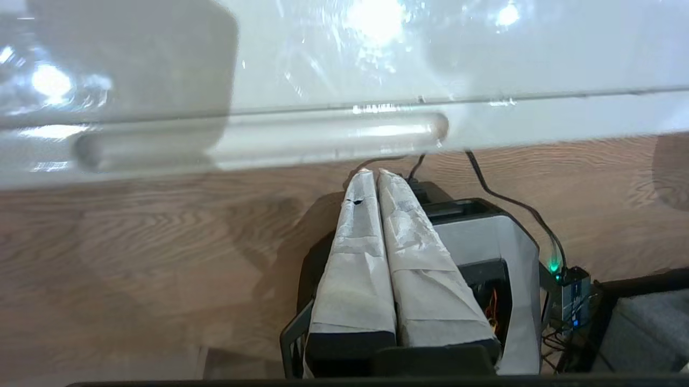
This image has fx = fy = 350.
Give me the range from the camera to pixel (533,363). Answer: 77.5 cm
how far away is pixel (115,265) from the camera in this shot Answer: 77.2 cm
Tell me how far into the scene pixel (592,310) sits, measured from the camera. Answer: 109.0 cm
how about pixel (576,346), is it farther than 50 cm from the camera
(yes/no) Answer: yes
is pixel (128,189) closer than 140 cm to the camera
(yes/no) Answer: yes
